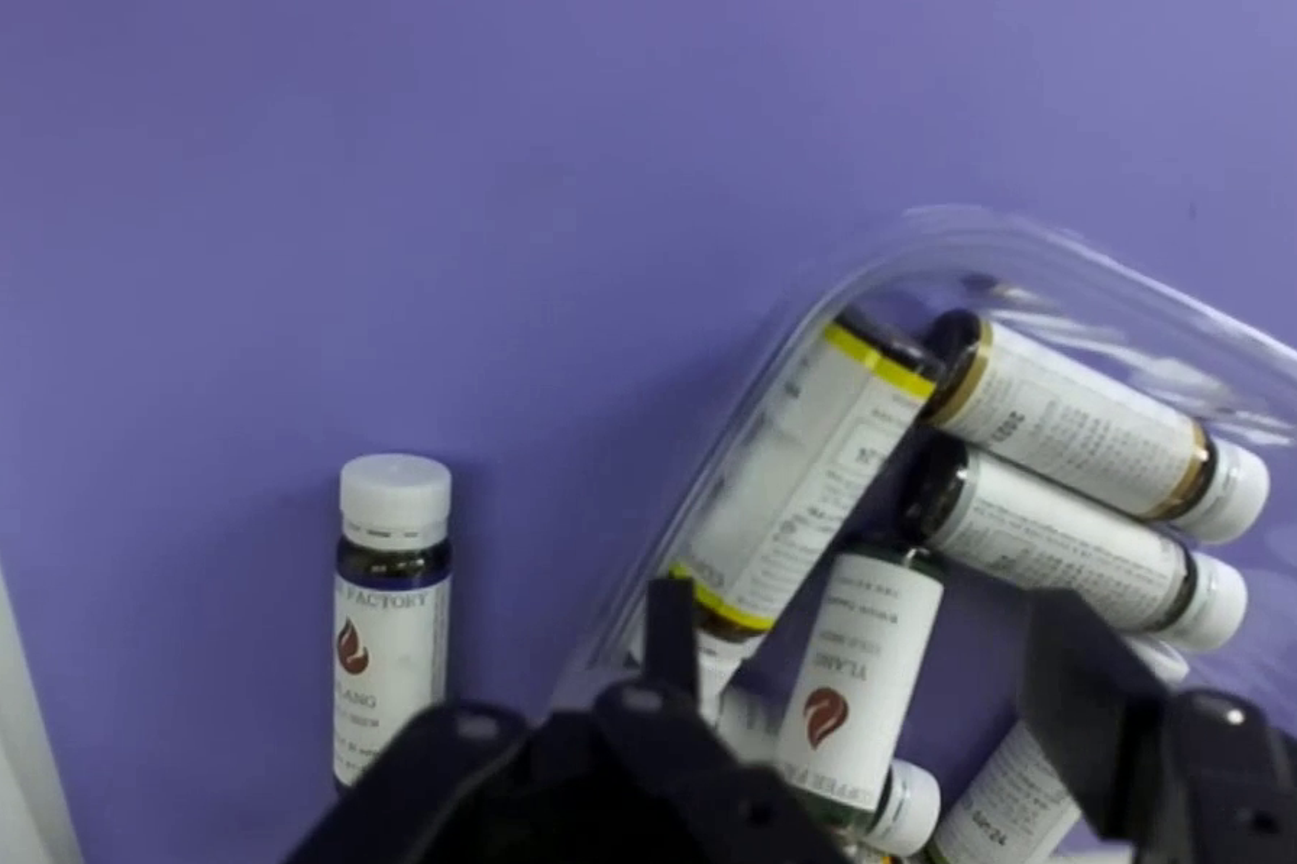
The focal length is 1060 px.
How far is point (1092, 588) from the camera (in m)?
0.227
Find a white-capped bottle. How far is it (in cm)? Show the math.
Location: (395, 486)
Edges: (335, 619), (448, 624)
Apparent size = √((448 − 335)² + (624 − 619)²) = 113 px
Actual size ≈ 2.3 cm
Depth = focal length × actual size ÷ apparent size = 1060 × 2.3 ÷ 113 = 21.6 cm
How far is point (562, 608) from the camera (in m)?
0.247
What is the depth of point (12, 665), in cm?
24.3
